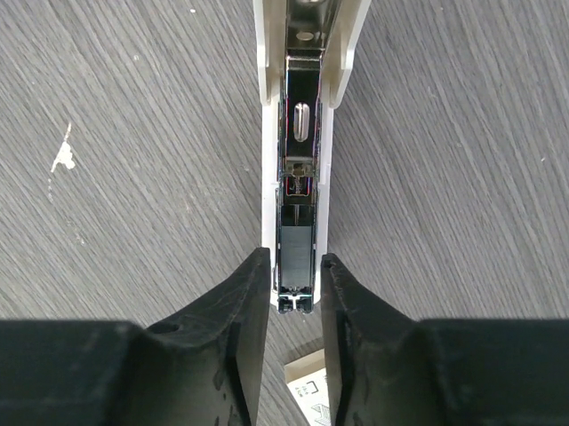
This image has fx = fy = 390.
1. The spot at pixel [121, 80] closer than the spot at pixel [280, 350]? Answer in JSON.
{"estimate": true}
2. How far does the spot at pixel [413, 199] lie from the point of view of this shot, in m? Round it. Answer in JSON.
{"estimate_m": 0.18}
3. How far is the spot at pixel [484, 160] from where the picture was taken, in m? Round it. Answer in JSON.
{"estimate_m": 0.17}
